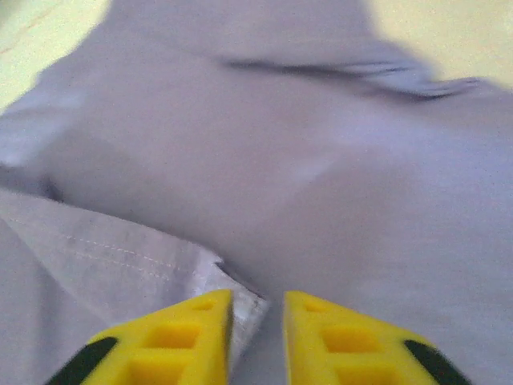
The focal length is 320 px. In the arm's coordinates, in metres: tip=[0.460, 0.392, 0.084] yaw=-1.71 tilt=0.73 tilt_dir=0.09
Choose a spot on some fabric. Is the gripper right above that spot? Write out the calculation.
Fabric: at (266, 134)
Going straight down, the gripper lands at: (284, 290)
Error right in the picture ≈ -0.009 m
Error up in the picture ≈ 0.083 m
Picture right, in the arm's axes = (cos(yaw), sin(yaw)) = (cos(-1.71), sin(-1.71)) = (-0.139, -0.990)
Picture up, in the arm's axes = (-sin(yaw), cos(yaw)) = (0.990, -0.139)
Move = error right × picture right + error up × picture up = -0.009 × (-0.139, -0.990) + 0.083 × (0.990, -0.139) = (0.083, -0.003) m
New position = tip + move = (0.460, 0.392) + (0.083, -0.003) = (0.543, 0.389) m
Distance to move = √(0.083² + (-0.003)²) = 0.083 m
Lined up (within 0.02 m)? 0.083 ≥ 0.02, so no
